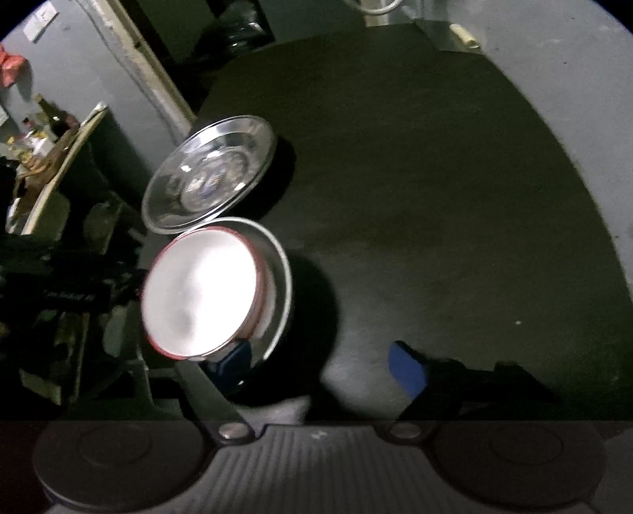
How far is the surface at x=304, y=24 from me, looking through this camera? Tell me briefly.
Depth: 84.6 centimetres.

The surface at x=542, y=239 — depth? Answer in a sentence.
It's roughly 18.5 centimetres from the lens.

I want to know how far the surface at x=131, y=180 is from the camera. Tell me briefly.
Roughly 105.8 centimetres.

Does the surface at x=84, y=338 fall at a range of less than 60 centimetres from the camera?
no

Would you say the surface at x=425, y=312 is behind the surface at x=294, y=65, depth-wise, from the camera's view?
no

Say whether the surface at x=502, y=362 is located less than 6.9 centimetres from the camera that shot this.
no

